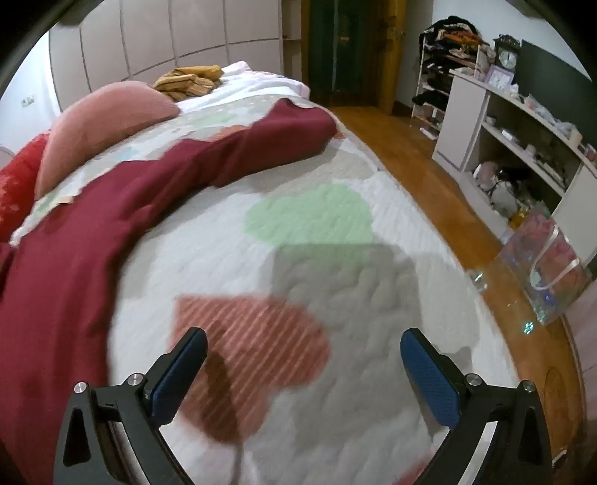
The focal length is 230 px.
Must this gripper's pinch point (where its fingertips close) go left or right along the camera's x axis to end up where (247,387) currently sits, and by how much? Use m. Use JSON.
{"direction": "left", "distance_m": 0.028}

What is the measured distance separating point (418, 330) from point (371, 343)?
0.027 m

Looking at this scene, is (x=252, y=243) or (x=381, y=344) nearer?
(x=381, y=344)

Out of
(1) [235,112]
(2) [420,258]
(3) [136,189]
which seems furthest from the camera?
(1) [235,112]

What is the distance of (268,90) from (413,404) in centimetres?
39.9

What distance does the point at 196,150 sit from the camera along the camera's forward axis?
16.6 cm

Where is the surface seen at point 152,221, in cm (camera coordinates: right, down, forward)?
(-12.4, -3.6, 16.3)

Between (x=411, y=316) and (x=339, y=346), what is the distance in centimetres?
4.6

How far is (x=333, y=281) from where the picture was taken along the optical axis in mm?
129

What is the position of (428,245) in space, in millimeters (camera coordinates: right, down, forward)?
(87, -13, 138)

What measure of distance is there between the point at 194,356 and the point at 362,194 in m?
0.147

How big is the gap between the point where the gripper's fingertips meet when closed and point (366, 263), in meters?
0.053

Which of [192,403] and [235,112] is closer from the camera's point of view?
[192,403]

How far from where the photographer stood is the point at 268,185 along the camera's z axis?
16.7 cm

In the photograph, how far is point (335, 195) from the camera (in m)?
0.159

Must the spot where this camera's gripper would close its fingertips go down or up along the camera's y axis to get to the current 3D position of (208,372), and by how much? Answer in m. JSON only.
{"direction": "down", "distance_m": 0.022}

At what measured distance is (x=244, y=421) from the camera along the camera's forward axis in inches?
3.80

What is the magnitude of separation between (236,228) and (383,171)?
5.00 inches

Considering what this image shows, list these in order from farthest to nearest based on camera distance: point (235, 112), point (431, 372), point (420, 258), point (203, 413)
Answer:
point (235, 112) → point (420, 258) → point (203, 413) → point (431, 372)

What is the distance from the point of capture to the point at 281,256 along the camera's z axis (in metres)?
0.138

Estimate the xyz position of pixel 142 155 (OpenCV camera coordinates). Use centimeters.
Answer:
(-20.7, -14.4, 22.7)

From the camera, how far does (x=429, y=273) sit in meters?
0.129

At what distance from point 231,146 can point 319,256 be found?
12.3 cm

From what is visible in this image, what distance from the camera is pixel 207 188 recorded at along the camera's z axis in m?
0.174

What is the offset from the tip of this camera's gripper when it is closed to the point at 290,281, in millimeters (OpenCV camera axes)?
(-6, -27, 1)

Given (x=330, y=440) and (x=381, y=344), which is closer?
(x=330, y=440)

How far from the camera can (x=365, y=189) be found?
16.1 centimetres
